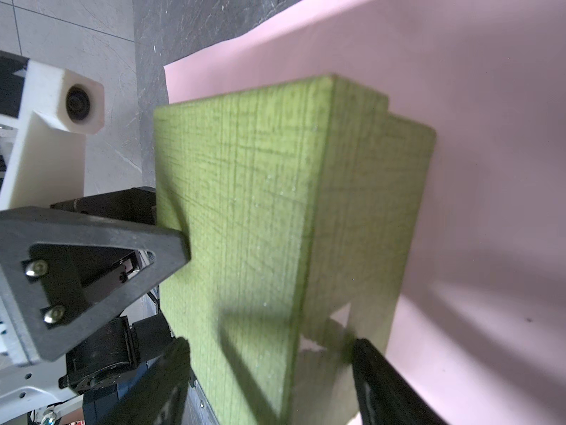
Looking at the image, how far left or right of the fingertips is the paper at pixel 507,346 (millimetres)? right by 86 mm
